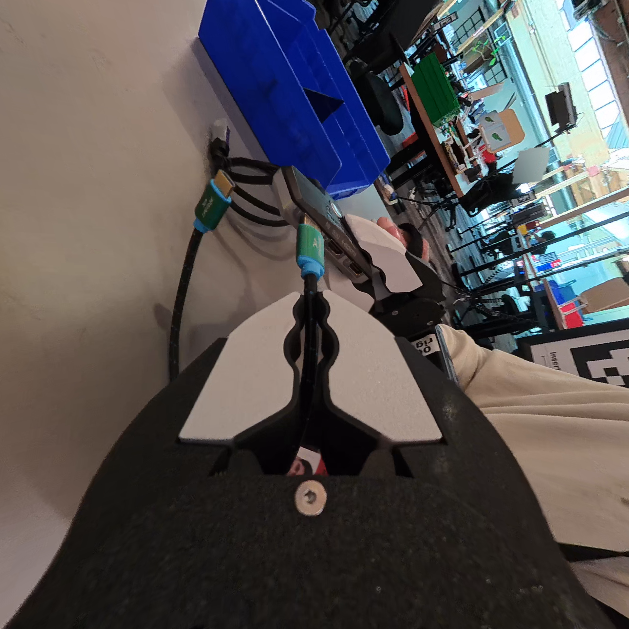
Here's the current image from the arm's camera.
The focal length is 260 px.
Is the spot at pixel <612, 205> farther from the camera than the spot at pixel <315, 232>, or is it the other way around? spot at pixel <612, 205>
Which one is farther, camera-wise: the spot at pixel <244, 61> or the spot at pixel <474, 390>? spot at pixel <474, 390>
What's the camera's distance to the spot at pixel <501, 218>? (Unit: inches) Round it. 170
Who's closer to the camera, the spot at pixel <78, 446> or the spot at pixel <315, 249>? spot at pixel <315, 249>
